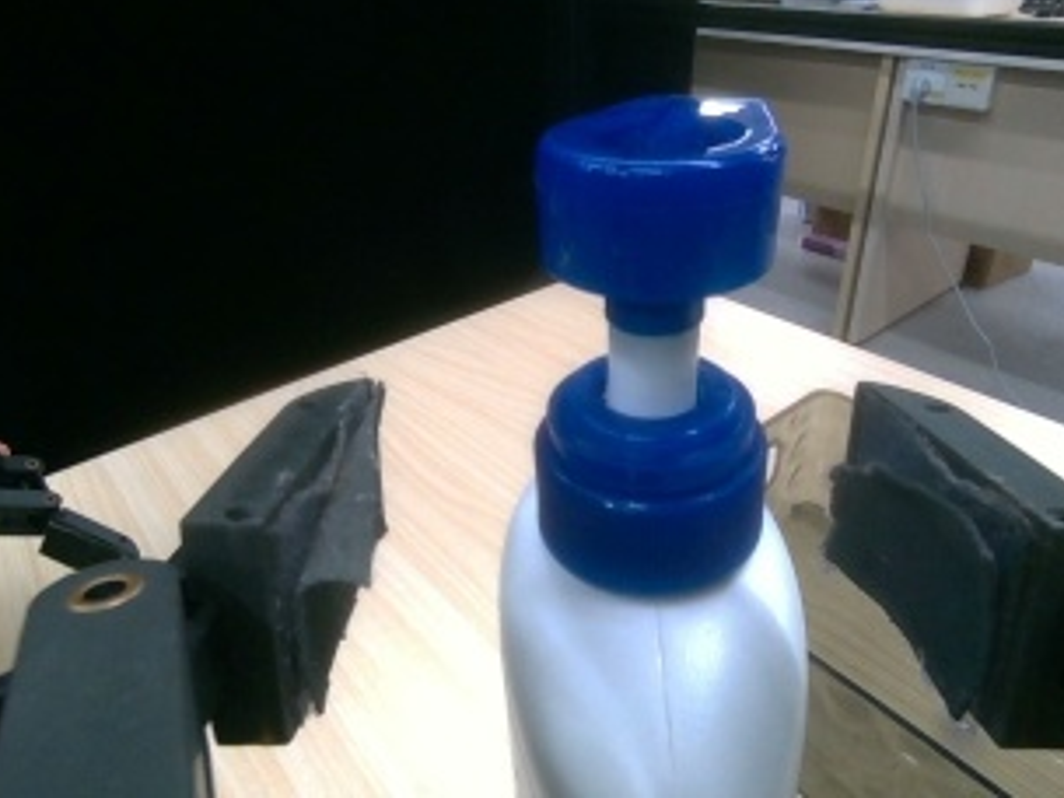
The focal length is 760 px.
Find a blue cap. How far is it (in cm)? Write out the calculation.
Pixel: (663, 166)
Edges: (540, 213), (775, 213)
Size in the image = 775 - 540 = 235 px
True size ≈ 2.7 cm
Depth = focal length * true size / size in the image = 760 * 2.7 / 235 = 8.7 cm
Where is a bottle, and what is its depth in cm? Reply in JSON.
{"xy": [652, 614], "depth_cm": 11.0}
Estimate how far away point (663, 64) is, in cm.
136.3
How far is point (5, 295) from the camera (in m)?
1.08
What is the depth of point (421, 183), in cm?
146.4
